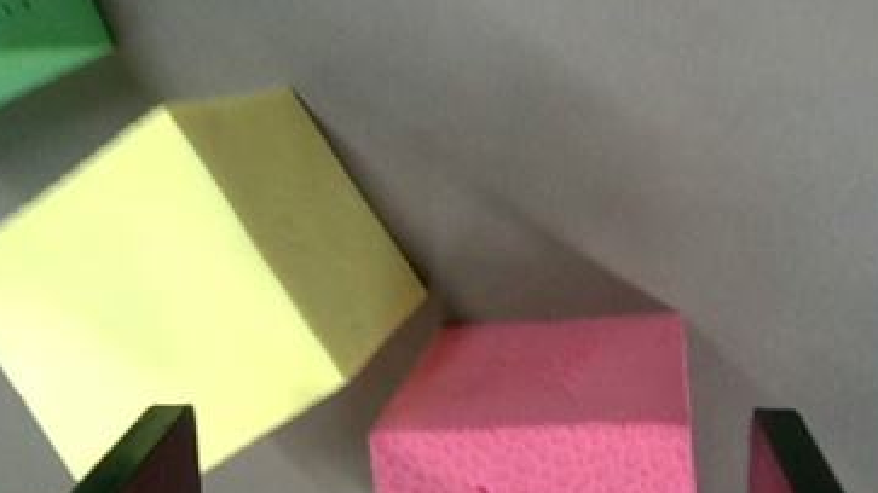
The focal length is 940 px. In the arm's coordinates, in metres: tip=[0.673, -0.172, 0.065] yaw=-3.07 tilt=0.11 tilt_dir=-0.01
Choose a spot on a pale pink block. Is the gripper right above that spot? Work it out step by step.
Pale pink block: pixel (533, 445)
Where the gripper would land: (479, 444)
Error right in the picture ≈ 0.010 m
Error up in the picture ≈ 0.000 m
Picture right, in the arm's axes = (cos(yaw), sin(yaw)) = (cos(-3.07), sin(-3.07)) = (-0.997, -0.072)
Picture up, in the arm's axes = (-sin(yaw), cos(yaw)) = (0.072, -0.997)
Move = error right * picture right + error up * picture up = 0.010 * (-0.997, -0.072) + 0.000 * (0.072, -0.997) = (-0.010, -0.001) m
Goal = tip + move = (0.673, -0.172) + (-0.010, -0.001) = (0.663, -0.173) m
Distance to move = sqrt((-0.010)^2 + (-0.001)^2) = 0.010 m
Lined up (within 0.02 m)? 0.010 < 0.02, so yes
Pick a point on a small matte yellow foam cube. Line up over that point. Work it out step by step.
Small matte yellow foam cube: pixel (211, 267)
Where the gripper would land: (479, 444)
Error right in the picture ≈ -0.050 m
Error up in the picture ≈ 0.033 m
Picture right, in the arm's axes = (cos(yaw), sin(yaw)) = (cos(-3.07), sin(-3.07)) = (-0.997, -0.072)
Picture up, in the arm's axes = (-sin(yaw), cos(yaw)) = (0.072, -0.997)
Move = error right * picture right + error up * picture up = -0.050 * (-0.997, -0.072) + 0.033 * (0.072, -0.997) = (0.052, -0.029) m
Goal = tip + move = (0.673, -0.172) + (0.052, -0.029) = (0.725, -0.201) m
Distance to move = sqrt(0.052^2 + (-0.029)^2) = 0.060 m
Already lined up (within 0.02 m)? 0.060 >= 0.02, so no
